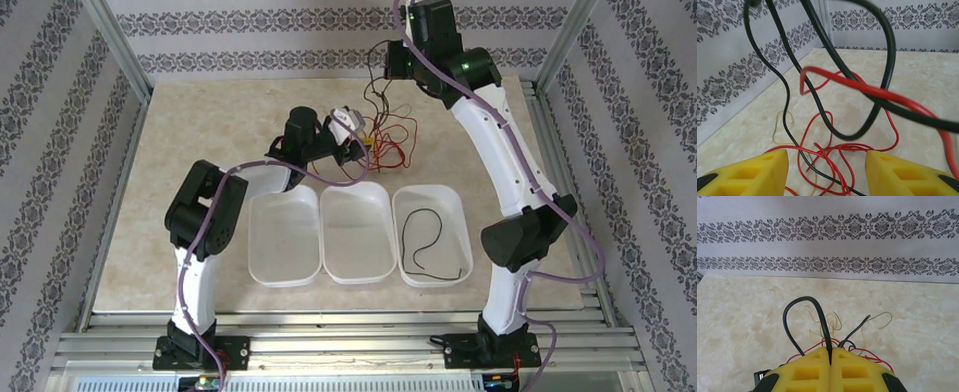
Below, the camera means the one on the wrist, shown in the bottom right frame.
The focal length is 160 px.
Question: Distance of the spot at (731,341) from the lens? In millimetres, please.
Answer: ~511 millimeters

Question: What distance separates the spot at (778,203) from the camera? In millimetres, please.
Answer: ~354 millimeters

Question: Which is at a greater distance from the camera, the spot at (703,322) or the spot at (950,291)?
Answer: the spot at (703,322)

Question: What is the Euclidean distance between the spot at (778,203) and the spot at (825,291)? In millimetres, please.
Answer: ~287 millimeters

Question: Give me the depth of the spot at (790,318). In millimetres, please.
Answer: ~515 millimeters

Question: Is the spot at (825,291) or is the spot at (893,322) the farther one from the camera?
Answer: the spot at (825,291)

Question: distance from the spot at (893,322) to the spot at (950,291)? In millimetres, please.
Answer: ~194 millimeters

